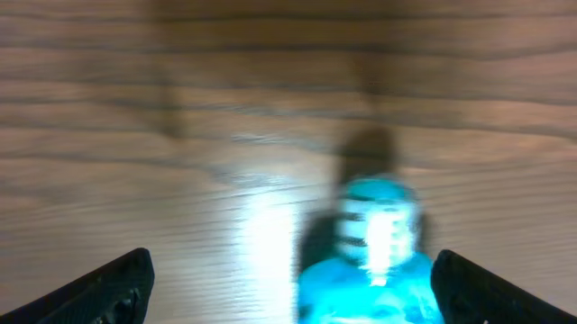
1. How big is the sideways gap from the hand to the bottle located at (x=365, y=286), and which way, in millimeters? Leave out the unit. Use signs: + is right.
32
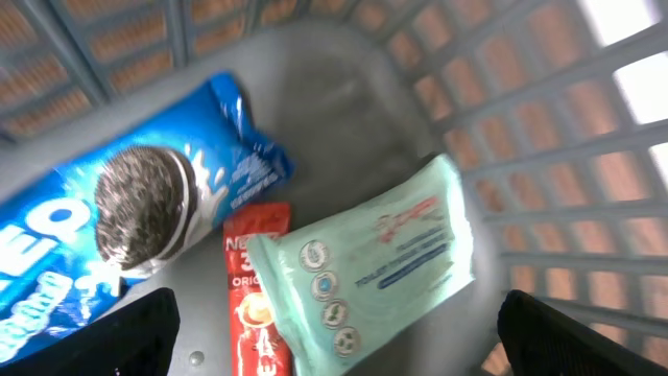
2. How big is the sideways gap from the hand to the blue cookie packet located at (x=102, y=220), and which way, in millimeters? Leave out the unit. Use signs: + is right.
-87
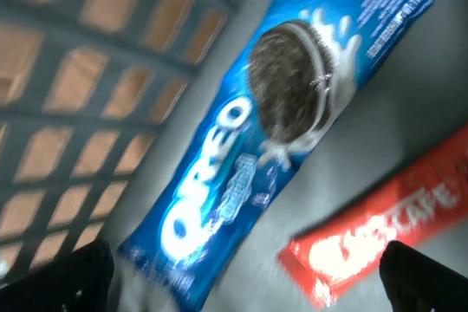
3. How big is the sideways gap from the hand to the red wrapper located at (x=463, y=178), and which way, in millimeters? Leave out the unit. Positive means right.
83
